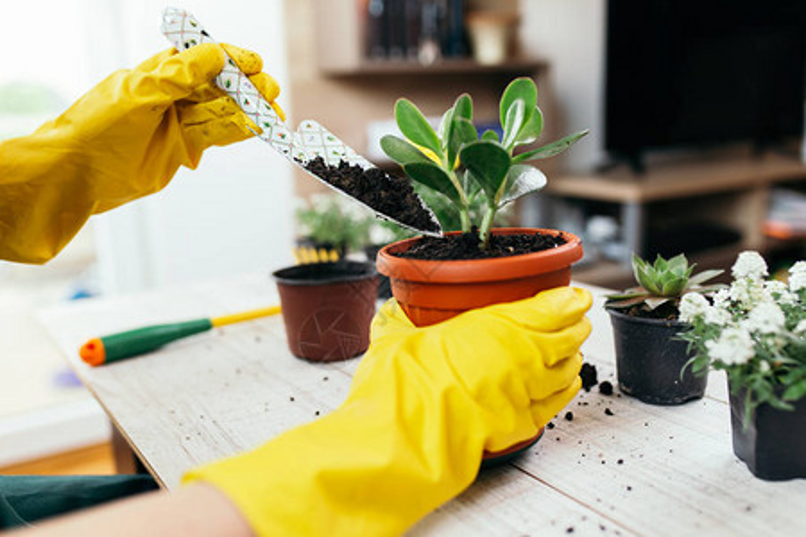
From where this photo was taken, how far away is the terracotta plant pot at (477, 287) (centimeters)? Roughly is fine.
78 centimeters
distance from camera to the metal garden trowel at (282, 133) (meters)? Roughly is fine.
0.88 meters
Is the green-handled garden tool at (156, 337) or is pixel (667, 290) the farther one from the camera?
The green-handled garden tool at (156, 337)
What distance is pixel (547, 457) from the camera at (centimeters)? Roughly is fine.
80 centimeters
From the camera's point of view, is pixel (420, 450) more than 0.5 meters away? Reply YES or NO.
YES
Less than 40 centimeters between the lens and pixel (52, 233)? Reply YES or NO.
NO
